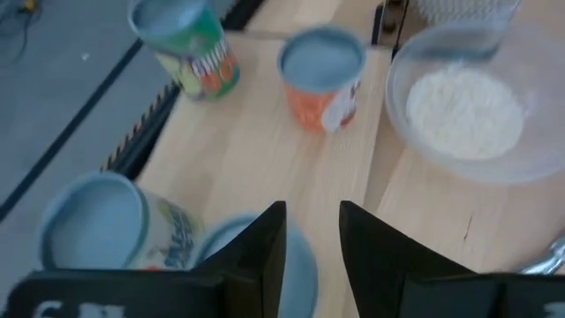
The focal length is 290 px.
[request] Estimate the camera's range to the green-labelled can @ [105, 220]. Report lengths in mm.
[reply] 164 millimetres
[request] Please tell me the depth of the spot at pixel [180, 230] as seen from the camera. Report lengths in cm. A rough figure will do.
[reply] 19 centimetres
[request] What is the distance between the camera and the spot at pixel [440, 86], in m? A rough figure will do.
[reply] 0.28 metres
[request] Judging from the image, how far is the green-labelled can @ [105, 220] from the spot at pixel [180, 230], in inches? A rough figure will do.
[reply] 2 inches
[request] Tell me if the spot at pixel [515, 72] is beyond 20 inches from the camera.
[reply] No
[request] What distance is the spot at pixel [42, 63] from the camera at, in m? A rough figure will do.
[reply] 1.80 metres
